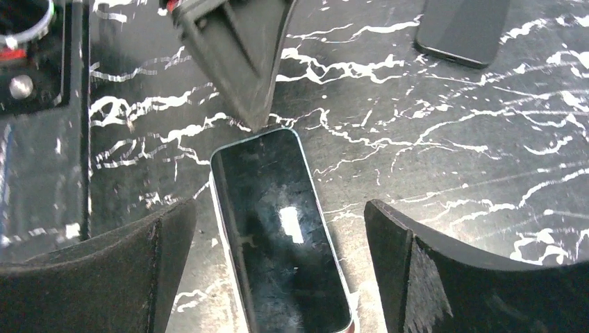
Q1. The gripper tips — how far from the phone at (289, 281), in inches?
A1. 3.7

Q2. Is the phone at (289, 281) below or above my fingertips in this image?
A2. below

